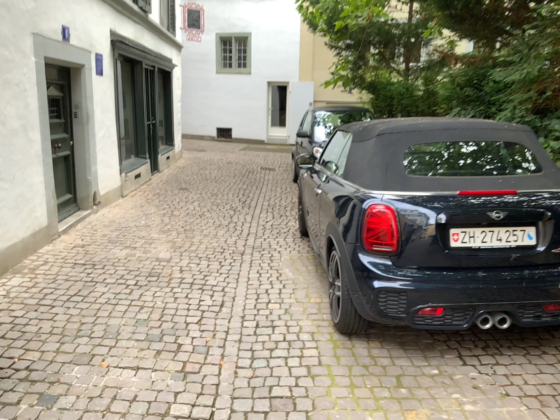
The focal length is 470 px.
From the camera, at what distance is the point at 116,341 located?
2.89 meters

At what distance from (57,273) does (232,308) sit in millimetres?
1581

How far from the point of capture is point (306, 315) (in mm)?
3396

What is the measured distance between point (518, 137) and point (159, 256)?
3220 millimetres

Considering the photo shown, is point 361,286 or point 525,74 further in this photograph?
point 525,74

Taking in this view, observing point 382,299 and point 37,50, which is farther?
point 37,50

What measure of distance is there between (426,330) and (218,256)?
7.34 feet

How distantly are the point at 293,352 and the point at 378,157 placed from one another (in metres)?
1.40

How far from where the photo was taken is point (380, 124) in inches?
124

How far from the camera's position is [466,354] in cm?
288

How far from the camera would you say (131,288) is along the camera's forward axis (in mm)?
3697

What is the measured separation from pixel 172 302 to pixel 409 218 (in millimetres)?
1865

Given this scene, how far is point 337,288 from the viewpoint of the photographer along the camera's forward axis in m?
3.25

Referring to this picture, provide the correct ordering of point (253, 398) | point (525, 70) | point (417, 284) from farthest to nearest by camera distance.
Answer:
1. point (525, 70)
2. point (417, 284)
3. point (253, 398)

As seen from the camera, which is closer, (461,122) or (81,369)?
(81,369)

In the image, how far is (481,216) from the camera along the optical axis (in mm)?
2635

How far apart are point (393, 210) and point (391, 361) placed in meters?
0.90

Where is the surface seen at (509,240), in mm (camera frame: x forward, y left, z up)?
(2645, -1324, -172)

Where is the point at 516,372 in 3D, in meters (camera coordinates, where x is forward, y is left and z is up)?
(2.68, -1.38, -0.93)

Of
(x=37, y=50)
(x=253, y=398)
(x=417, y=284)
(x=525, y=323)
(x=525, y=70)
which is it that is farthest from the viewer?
(x=37, y=50)

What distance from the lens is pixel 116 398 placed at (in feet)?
7.75

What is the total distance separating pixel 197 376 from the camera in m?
2.60

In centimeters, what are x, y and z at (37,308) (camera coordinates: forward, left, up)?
(325, 165, -68)
